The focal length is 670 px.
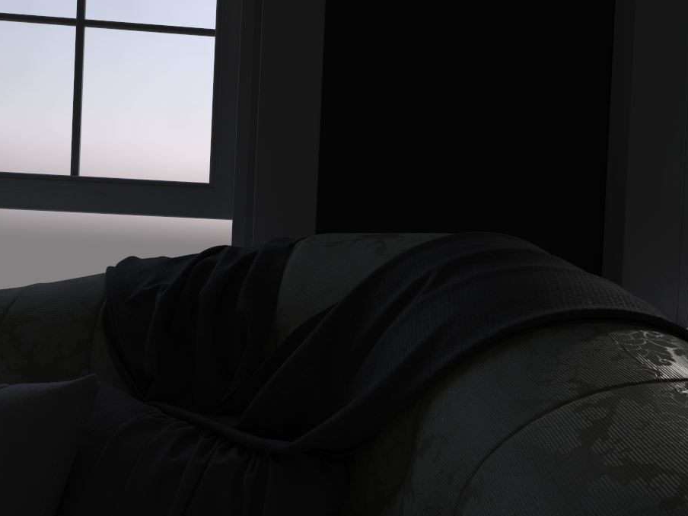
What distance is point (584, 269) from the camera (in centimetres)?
216

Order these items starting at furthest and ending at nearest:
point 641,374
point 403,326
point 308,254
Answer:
1. point 308,254
2. point 403,326
3. point 641,374

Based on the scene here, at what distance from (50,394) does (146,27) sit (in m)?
1.32

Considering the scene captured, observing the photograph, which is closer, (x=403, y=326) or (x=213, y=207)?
(x=403, y=326)

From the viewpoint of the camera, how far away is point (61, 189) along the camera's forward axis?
1.96 m

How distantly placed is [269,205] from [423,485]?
128 centimetres

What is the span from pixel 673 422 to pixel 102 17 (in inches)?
76.1

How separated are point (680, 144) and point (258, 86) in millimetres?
1283

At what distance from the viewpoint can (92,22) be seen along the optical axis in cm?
199

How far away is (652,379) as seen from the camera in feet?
2.14

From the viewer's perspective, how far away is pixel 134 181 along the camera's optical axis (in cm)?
198

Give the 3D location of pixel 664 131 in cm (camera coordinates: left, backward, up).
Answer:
(-97, -204, 38)

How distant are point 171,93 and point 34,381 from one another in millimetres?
1013

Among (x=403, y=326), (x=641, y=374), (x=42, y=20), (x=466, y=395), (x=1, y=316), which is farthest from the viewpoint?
(x=42, y=20)

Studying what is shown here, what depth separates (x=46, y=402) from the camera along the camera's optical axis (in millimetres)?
1020

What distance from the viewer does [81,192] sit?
197 centimetres

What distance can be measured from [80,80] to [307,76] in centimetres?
67

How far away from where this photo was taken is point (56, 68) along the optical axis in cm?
199

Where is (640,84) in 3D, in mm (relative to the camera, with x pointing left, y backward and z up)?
(-893, -2032, 524)

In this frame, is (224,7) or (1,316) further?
(224,7)

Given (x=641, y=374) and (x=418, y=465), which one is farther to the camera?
(x=418, y=465)

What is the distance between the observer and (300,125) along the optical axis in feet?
6.37

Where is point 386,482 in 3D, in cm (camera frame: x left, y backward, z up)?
(-6, -92, -31)
